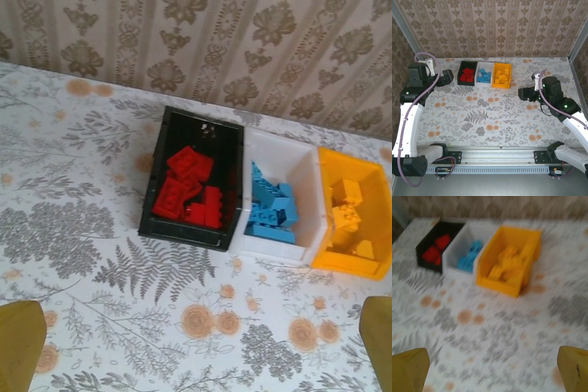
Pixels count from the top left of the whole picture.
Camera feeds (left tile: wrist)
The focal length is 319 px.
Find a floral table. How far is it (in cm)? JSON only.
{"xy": [54, 189], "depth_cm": 43.1}
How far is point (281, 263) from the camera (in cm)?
46.8
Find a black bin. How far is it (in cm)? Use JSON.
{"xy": [181, 236], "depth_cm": 40.8}
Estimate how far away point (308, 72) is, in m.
0.556
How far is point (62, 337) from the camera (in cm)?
35.1
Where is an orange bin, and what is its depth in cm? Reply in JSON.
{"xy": [377, 211], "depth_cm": 49.5}
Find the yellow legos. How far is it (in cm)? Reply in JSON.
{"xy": [349, 211], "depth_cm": 49.9}
